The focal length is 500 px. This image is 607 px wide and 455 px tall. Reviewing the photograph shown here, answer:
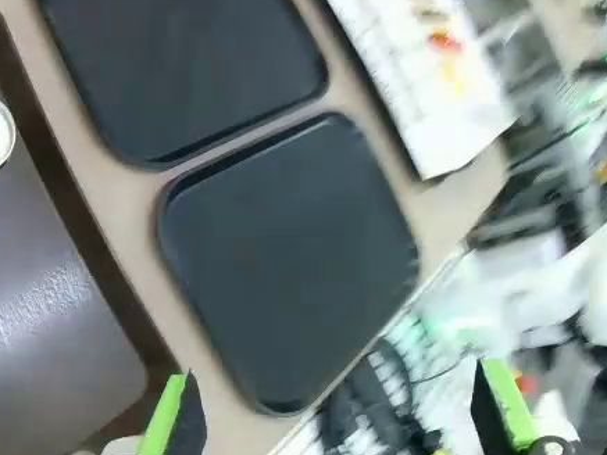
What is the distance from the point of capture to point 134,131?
1.458ft

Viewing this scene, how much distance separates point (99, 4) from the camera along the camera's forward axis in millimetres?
443

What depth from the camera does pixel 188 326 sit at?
0.44m

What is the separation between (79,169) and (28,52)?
4.84 inches

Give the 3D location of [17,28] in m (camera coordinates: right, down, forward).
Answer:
(-0.262, -0.182, 0.385)

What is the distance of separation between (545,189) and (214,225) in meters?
2.56

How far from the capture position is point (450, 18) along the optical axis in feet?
2.87

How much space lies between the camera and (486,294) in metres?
0.94

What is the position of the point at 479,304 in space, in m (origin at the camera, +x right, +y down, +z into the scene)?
(0.343, 0.150, 0.932)

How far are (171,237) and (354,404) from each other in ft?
1.45

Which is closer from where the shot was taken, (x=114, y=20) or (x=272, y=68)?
(x=114, y=20)

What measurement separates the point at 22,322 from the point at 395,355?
646 mm

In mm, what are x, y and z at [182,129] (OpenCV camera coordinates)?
(-119, -96, 481)

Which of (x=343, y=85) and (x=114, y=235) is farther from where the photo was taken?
(x=343, y=85)

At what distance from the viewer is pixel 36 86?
15.36 inches

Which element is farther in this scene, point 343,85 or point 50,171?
point 343,85

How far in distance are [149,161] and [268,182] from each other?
0.462 ft

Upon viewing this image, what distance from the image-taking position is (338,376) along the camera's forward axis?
54.2 cm

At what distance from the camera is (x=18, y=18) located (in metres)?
0.39

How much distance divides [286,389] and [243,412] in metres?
0.06

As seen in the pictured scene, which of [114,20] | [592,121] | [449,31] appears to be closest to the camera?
[114,20]

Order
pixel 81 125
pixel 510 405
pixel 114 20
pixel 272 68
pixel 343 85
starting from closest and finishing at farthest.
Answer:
pixel 510 405
pixel 81 125
pixel 114 20
pixel 272 68
pixel 343 85

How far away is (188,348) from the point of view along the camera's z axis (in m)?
0.43
